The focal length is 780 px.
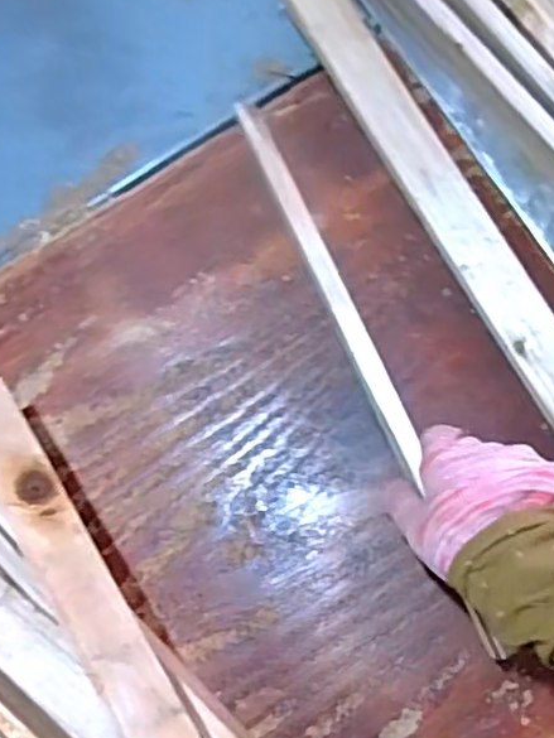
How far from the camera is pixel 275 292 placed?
595mm

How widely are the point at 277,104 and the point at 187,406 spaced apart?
0.241 m

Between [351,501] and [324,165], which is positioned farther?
[324,165]

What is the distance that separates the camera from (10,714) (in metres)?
0.471

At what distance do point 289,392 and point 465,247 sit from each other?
0.529ft

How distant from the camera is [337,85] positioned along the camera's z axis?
0.627 m

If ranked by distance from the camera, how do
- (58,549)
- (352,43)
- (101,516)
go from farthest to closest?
(352,43) → (101,516) → (58,549)

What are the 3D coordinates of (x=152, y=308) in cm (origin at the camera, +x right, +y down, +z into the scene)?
(-8.9, -4.0, 60.6)

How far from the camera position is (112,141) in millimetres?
662

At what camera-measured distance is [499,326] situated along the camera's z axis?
546 mm

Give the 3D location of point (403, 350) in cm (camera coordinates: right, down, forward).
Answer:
(9.2, -1.2, 57.0)

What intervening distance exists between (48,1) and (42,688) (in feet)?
1.744

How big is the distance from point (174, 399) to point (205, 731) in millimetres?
233

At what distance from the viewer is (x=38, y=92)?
68.1 centimetres

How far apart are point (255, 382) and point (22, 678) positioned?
0.247m

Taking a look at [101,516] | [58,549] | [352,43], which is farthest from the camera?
[352,43]

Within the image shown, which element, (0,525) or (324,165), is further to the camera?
(324,165)

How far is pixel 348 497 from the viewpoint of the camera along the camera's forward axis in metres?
0.539

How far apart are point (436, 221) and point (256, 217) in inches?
5.25

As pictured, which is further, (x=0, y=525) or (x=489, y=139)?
(x=489, y=139)

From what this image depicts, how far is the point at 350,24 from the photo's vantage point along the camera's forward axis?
0.629m

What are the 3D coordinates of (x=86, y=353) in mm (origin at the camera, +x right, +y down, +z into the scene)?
(-136, -7, 603)

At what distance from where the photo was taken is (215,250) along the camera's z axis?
611 millimetres
